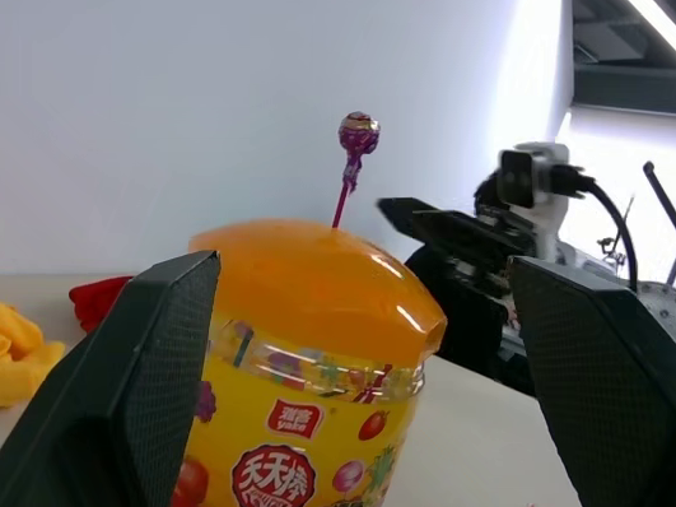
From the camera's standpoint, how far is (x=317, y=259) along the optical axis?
0.231 metres

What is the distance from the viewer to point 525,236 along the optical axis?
31.8cm

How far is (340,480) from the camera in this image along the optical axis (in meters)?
0.222

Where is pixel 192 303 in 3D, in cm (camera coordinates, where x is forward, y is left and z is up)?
(8.6, 2.5, -0.9)

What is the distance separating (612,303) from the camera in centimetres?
7.3

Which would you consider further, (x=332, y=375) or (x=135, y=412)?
(x=332, y=375)

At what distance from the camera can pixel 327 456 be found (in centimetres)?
21.7

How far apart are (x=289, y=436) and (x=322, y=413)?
0.67 inches

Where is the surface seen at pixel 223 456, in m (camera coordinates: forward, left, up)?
(0.219, 0.050, -0.088)

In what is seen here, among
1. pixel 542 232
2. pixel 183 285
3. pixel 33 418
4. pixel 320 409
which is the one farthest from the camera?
pixel 542 232

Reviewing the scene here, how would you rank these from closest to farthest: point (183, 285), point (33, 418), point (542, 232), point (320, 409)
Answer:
point (33, 418) → point (183, 285) → point (320, 409) → point (542, 232)

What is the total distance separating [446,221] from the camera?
1.078ft

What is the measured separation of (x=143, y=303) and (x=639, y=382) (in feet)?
0.218

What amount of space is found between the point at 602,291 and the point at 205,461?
0.645 ft

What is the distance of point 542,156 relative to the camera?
318 mm

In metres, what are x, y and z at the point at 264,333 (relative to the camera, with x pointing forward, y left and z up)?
(0.215, 0.031, -0.034)

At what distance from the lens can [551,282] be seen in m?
0.086

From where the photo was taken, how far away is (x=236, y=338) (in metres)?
0.218

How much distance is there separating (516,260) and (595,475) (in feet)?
0.144

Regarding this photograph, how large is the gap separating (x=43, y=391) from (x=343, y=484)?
7.42 inches

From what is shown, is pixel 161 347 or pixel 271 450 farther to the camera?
pixel 271 450

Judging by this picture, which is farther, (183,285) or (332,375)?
(332,375)
